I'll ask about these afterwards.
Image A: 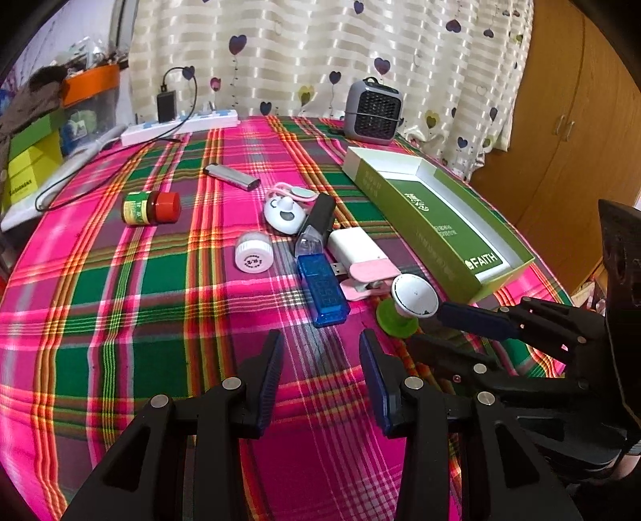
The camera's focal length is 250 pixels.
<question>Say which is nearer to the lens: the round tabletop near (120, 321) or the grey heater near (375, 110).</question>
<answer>the round tabletop</answer>
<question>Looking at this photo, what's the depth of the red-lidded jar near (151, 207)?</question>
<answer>17.5 cm</answer>
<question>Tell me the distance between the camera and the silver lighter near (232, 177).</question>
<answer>25.3 cm</answer>
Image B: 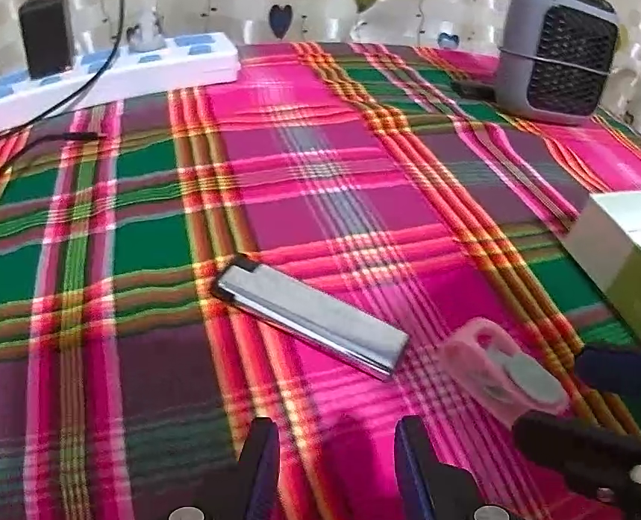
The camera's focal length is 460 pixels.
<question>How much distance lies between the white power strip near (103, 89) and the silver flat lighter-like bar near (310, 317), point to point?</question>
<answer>26.8 cm</answer>
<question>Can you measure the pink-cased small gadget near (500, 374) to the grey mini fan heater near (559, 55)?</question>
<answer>31.0 cm</answer>
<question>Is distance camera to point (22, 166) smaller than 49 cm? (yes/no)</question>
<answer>yes</answer>
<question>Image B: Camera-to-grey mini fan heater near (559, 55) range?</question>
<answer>32.3 cm</answer>
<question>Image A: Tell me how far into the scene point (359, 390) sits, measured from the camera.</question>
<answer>13.1 cm</answer>
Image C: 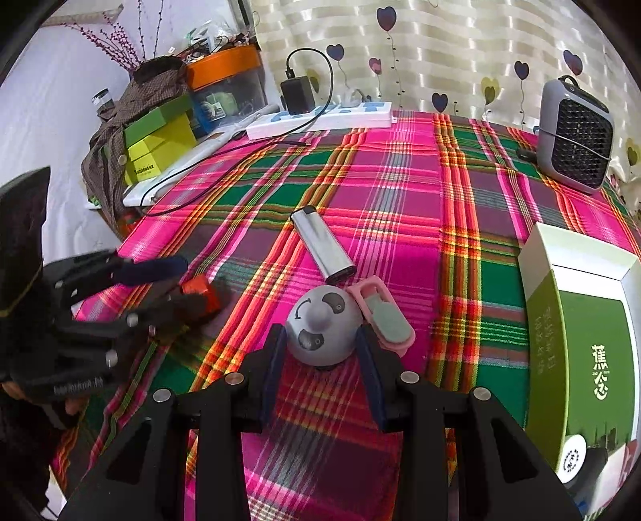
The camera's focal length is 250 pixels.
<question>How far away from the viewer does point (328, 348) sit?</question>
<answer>11.8 cm</answer>
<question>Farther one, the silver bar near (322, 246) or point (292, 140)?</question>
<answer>point (292, 140)</answer>
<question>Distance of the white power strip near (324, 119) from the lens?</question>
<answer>33.7 cm</answer>
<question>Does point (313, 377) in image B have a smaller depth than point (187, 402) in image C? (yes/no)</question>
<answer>no</answer>
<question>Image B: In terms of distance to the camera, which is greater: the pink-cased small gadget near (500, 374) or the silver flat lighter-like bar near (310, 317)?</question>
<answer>the silver flat lighter-like bar</answer>
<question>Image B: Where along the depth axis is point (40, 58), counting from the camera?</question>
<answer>29.1 cm</answer>
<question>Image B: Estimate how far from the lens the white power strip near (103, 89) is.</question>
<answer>31.2 cm</answer>
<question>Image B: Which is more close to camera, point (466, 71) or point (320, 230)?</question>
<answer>point (320, 230)</answer>
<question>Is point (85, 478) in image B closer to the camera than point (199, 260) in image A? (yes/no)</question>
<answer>yes</answer>
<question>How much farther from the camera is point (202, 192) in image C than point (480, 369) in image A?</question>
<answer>19.5 cm</answer>
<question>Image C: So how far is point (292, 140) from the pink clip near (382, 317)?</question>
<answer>32.3 cm</answer>
